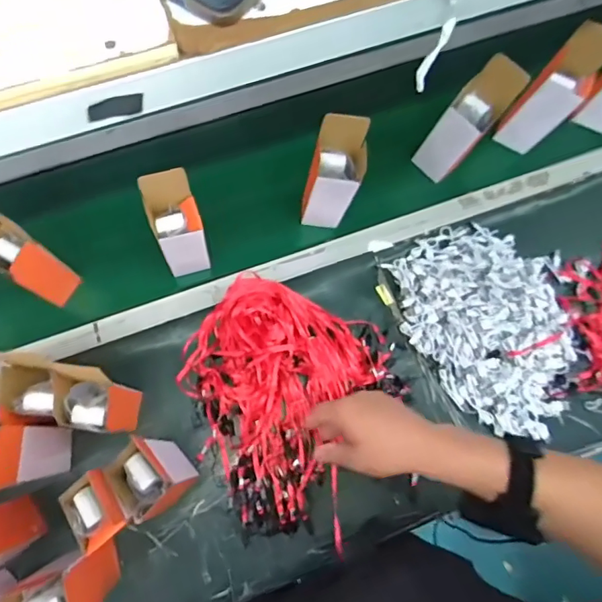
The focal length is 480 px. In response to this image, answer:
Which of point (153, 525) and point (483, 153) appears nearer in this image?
point (153, 525)

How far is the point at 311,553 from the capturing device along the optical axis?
719mm

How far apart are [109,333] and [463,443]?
1.757ft

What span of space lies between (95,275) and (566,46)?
0.872 meters

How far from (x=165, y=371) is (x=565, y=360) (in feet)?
2.032

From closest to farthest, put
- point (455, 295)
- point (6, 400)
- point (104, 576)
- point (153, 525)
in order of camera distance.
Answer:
point (6, 400) → point (104, 576) → point (153, 525) → point (455, 295)

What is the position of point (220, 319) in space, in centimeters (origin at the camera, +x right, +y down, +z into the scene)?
(-12.9, 2.7, 75.9)

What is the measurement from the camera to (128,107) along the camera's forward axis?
1.024 ft

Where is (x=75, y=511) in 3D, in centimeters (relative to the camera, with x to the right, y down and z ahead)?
(-25.8, 23.7, 55.3)

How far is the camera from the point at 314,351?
2.476ft

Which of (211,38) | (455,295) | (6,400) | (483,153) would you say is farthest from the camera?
(483,153)

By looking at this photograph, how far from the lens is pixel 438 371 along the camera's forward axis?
79.6cm

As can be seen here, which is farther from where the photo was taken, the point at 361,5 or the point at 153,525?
the point at 153,525

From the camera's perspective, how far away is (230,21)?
285 mm

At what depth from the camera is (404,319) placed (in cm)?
81.3

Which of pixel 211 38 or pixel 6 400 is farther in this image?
pixel 6 400

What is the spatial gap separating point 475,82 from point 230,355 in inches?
21.95

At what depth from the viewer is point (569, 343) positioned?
795 mm

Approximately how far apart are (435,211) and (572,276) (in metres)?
0.236

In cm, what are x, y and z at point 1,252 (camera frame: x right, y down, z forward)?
(-41.1, -6.5, 61.6)

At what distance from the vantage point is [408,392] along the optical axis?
77.7 cm

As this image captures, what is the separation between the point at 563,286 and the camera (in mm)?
856

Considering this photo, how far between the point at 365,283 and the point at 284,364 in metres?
0.195
